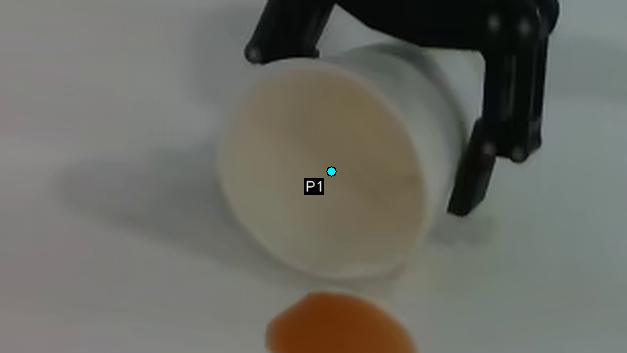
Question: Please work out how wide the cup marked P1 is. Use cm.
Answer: 8.0 cm

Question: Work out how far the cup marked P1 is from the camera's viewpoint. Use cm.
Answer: 39.8 cm

